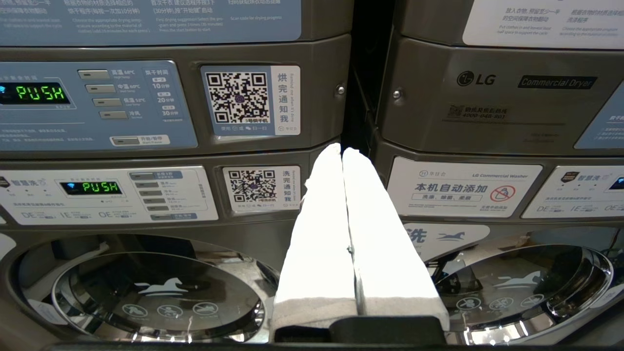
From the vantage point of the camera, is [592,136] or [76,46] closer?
[76,46]

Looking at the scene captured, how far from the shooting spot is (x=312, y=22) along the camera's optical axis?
11.49 inches

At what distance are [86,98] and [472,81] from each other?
15.47 inches

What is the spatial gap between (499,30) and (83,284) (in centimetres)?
78.9

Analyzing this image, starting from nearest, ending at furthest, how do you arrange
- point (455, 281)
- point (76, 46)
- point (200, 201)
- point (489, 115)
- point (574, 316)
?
1. point (76, 46)
2. point (489, 115)
3. point (200, 201)
4. point (455, 281)
5. point (574, 316)

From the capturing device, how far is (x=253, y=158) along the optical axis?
39.1 centimetres

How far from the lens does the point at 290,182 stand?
16.95 inches

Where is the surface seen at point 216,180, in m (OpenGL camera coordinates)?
(-0.125, -0.004, -0.413)

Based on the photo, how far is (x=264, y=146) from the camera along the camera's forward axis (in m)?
0.38

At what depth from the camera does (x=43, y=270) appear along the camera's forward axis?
56.7cm

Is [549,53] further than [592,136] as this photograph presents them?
No

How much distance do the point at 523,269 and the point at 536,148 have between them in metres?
0.35

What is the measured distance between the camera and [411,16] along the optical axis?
12.11 inches

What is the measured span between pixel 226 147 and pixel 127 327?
1.916 feet

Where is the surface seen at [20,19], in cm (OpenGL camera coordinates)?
(-24.7, 13.4, -26.9)

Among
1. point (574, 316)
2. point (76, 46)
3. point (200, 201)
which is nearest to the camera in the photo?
point (76, 46)

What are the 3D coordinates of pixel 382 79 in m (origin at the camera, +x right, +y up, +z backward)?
(0.082, 0.116, -0.375)

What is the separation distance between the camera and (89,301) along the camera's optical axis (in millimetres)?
659

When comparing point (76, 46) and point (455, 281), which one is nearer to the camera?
point (76, 46)

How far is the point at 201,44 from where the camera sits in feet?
0.97

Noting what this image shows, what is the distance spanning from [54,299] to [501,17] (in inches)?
33.13

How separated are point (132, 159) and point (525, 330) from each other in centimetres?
91.5

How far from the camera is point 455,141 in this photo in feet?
1.25
